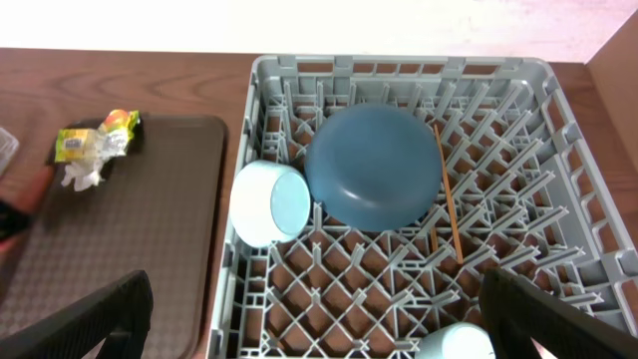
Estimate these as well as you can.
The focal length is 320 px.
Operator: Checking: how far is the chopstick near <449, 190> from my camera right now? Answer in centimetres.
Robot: 49.7
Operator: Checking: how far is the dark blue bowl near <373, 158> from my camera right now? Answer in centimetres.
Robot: 43.4
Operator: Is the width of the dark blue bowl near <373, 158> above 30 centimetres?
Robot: No
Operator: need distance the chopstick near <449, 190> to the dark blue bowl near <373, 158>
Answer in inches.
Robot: 5.9
